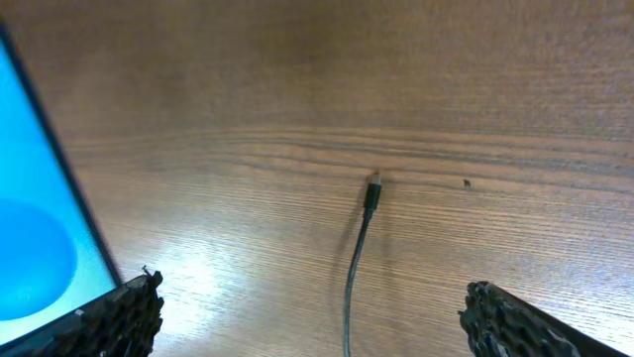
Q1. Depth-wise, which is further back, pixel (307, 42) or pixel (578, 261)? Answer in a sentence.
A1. Comparing pixel (578, 261) and pixel (307, 42), the more distant object is pixel (307, 42).

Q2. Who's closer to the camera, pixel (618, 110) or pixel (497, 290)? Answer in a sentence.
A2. Measured from the camera, the closer of pixel (618, 110) and pixel (497, 290) is pixel (497, 290).

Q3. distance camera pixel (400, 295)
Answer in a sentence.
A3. The camera sees pixel (400, 295) at a depth of 23.4 centimetres.

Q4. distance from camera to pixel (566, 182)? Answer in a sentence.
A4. The estimated depth of pixel (566, 182) from the camera is 18.7 centimetres.

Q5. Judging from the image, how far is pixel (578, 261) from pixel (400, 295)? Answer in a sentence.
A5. Between pixel (578, 261) and pixel (400, 295), the distance is 11.0 centimetres.

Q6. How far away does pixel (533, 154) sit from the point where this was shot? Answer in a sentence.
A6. The camera sees pixel (533, 154) at a depth of 19.2 centimetres.

